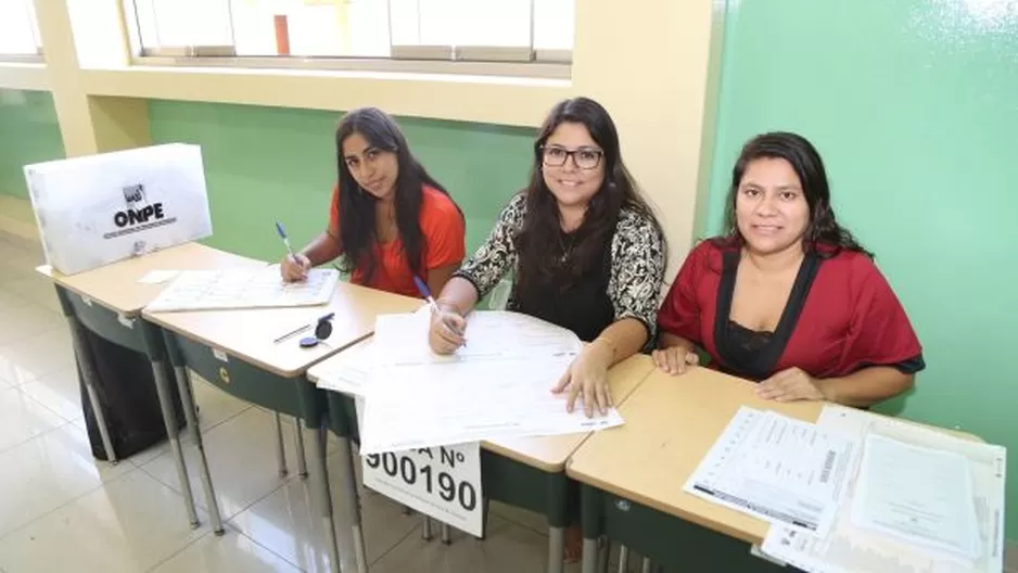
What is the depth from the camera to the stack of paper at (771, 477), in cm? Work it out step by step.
Edges: (709, 449), (845, 493)
True size across the line of sight ~ 23.1 cm
Size in pixels = sqrt((845 - 709)**2 + (493 - 449)**2) = 143 px
Focal length ~ 670 px
Distance from the camera = focal length * true size / size in pixels = 670 * 23.1 / 143 = 108.2 cm
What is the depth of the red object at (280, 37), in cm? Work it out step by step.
Edges: (280, 14), (283, 55)
True size across the line of sight ~ 18.4 cm
Size in pixels = sqrt((283 - 280)**2 + (55 - 14)**2) = 41 px
Distance from the camera = focal length * true size / size in pixels = 670 * 18.4 / 41 = 300.7 cm
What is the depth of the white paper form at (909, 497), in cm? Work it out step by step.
Edges: (853, 503), (980, 533)
True size across the line of sight ~ 19.9 cm
Size in pixels = sqrt((980 - 853)**2 + (533 - 503)**2) = 130 px
Distance from the camera = focal length * true size / size in pixels = 670 * 19.9 / 130 = 102.6 cm
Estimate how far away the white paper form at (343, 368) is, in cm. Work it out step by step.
Edges: (316, 367), (370, 367)
True size across the line of sight ~ 11.5 cm
Size in pixels = 370 - 316 = 54 px
Distance from the camera = focal length * true size / size in pixels = 670 * 11.5 / 54 = 142.7 cm
